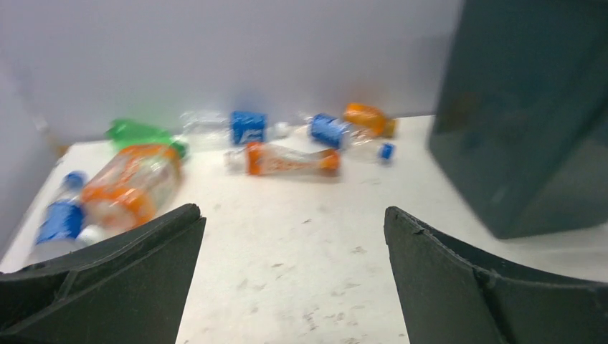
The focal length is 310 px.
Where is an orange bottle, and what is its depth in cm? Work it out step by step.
Pixel: (363, 115)
Endpoints: (346, 106), (394, 130)
Size in the image = √((394 − 346)² + (130 − 106)²) = 54 px
Real size ≈ 11.6 cm
Depth = focal length × real size / size in the image = 310 × 11.6 / 54 = 66.6 cm
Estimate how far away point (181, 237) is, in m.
0.123
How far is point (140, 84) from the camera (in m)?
0.590
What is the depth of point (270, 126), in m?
0.692
